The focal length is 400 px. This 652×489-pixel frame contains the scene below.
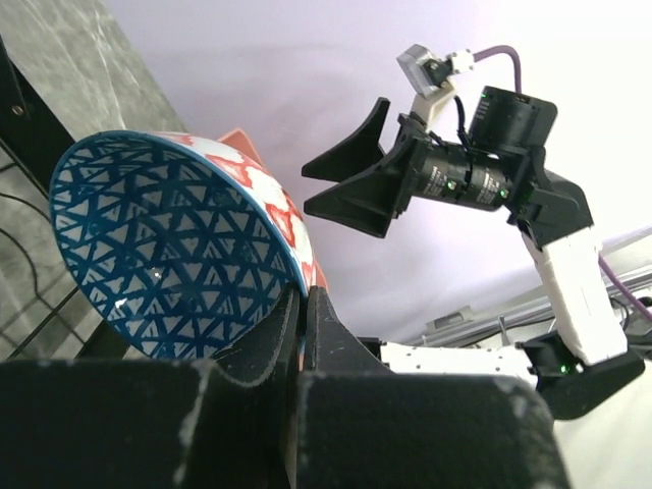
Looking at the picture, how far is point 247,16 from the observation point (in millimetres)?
572

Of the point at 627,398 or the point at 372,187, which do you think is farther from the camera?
the point at 627,398

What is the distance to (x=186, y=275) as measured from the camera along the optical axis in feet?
0.655

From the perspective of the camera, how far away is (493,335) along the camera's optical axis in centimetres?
83.3

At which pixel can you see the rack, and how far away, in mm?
[18, 112], 265 mm

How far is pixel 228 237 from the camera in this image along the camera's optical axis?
0.191m

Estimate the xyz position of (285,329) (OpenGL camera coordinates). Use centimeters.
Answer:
(-1.0, -2.0, -9.9)

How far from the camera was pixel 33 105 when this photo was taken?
268 millimetres

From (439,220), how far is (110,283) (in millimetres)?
645

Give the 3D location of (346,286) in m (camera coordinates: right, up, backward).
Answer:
(0.046, -0.081, -0.820)

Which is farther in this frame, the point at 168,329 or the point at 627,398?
the point at 627,398

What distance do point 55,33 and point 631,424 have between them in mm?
1557

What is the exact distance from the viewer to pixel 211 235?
193 millimetres

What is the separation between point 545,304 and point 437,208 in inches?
12.12

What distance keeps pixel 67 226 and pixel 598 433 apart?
1.453 meters

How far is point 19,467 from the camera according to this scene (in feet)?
0.096

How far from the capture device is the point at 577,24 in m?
0.578

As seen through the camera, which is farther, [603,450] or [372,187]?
[603,450]
